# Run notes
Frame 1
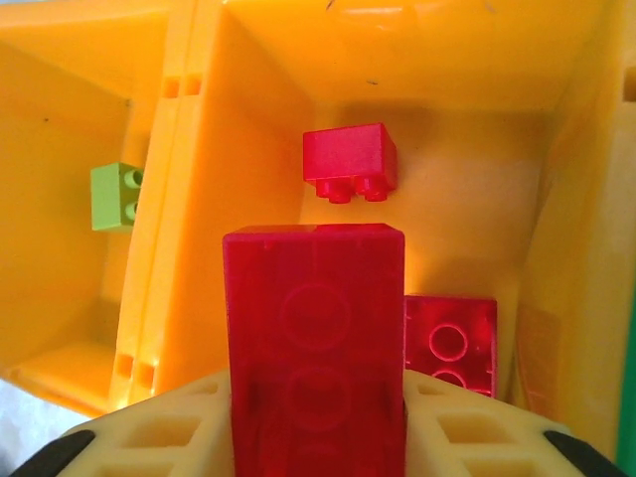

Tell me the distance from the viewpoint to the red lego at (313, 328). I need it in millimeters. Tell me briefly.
I'd say 73 mm.
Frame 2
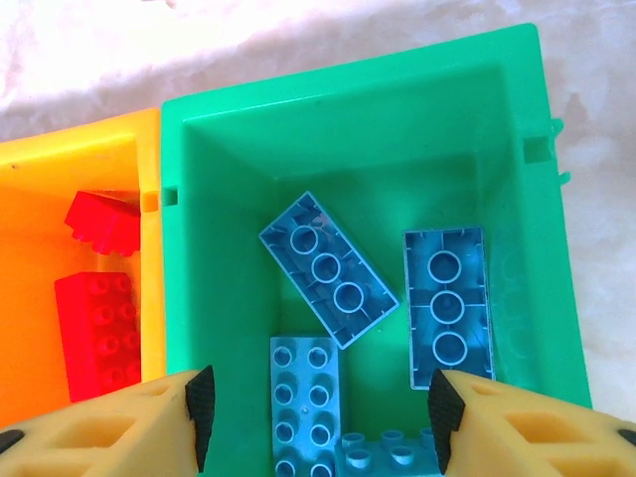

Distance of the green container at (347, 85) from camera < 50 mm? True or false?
false
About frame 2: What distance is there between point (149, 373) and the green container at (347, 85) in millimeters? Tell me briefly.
113 mm
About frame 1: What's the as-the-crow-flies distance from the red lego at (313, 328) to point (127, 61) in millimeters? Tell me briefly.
~163 mm
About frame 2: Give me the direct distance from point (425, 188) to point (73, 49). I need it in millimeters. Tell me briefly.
The distance is about 255 mm.
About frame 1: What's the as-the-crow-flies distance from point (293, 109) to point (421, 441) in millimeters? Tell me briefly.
134 mm or so.
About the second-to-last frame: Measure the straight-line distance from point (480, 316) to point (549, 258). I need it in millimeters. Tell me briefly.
The distance is about 32 mm.
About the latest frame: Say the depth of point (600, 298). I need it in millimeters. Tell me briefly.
Depth: 160 mm.
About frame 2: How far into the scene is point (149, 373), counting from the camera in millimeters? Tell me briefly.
Roughly 131 mm from the viewpoint.
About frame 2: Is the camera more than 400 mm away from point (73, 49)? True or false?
false
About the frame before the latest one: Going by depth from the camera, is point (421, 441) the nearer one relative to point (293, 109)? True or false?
true
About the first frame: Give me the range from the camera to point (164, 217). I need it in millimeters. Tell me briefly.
119 mm, roughly.
